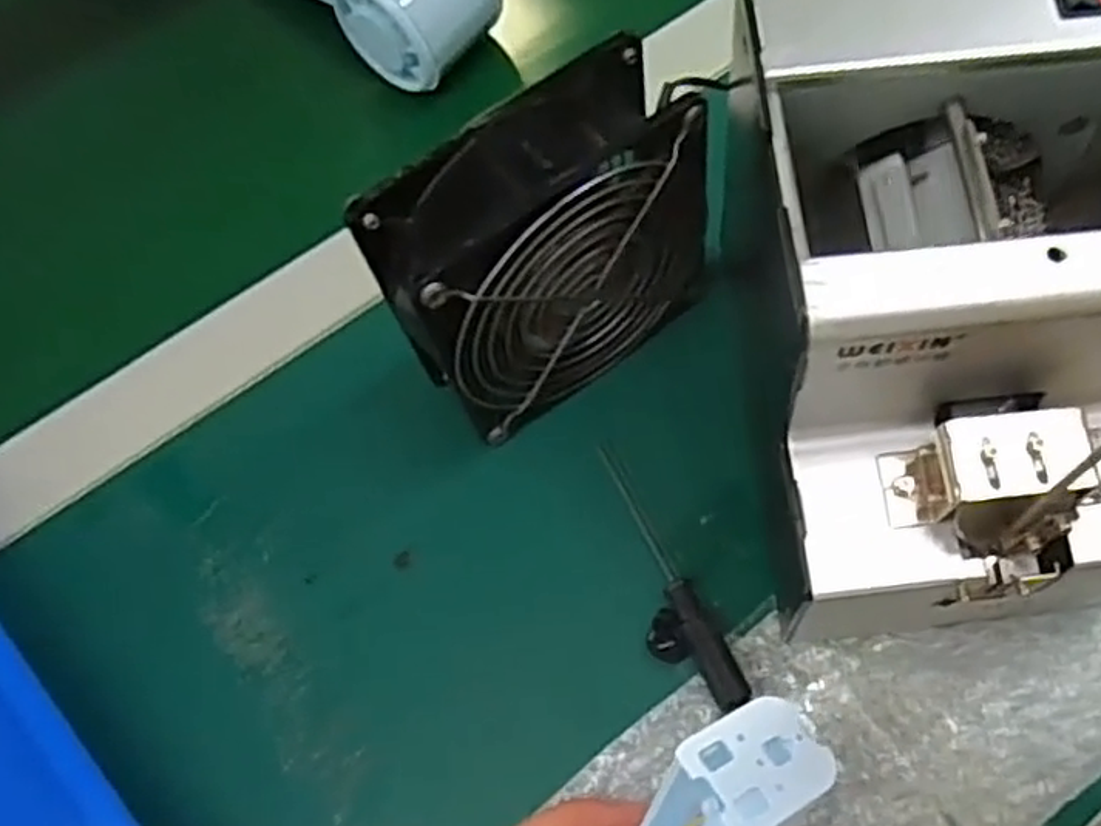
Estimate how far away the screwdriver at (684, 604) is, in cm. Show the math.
Edge pixels: (599, 450), (751, 700)
Physical size across the line of sight ≈ 11.2 cm
Size in the image = √((751 − 599)² + (700 − 450)²) = 293 px
Focal length ≈ 940 px
Distance = focal length × physical size ÷ size in the image = 940 × 11.2 ÷ 293 = 35.9 cm
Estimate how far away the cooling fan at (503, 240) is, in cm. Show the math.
Edge pixels: (393, 314), (705, 104)
Physical size across the line of sight ≈ 14.0 cm
Size in the image = √((705 − 393)² + (314 − 104)²) = 376 px
Distance = focal length × physical size ÷ size in the image = 940 × 14.0 ÷ 376 = 35.0 cm
